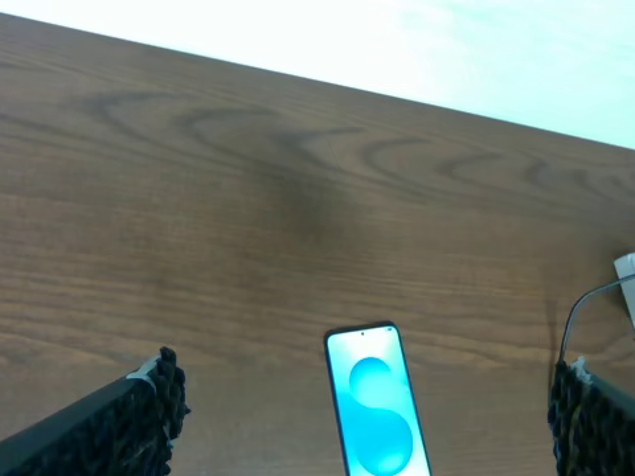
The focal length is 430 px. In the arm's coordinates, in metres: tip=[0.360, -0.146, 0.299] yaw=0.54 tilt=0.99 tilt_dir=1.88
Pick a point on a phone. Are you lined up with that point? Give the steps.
Phone: pixel (384, 450)
Going straight down, the gripper lands at: (243, 445)
Error right in the picture ≈ 0.121 m
Error up in the picture ≈ 0.000 m
Picture right, in the arm's axes = (cos(yaw), sin(yaw)) = (cos(0.54), sin(0.54)) = (0.858, 0.514)
Picture up, in the arm's axes = (-sin(yaw), cos(yaw)) = (-0.514, 0.858)
Move = error right * picture right + error up * picture up = 0.121 * (0.858, 0.514) + 0.000 * (-0.514, 0.858) = (0.104, 0.062) m
Target = tip + move = (0.360, -0.146) + (0.104, 0.062) = (0.464, -0.084) m
Distance to move = sqrt(0.104^2 + 0.062^2) = 0.121 m
Lined up (within 0.02 m)? 0.121 >= 0.02, so no
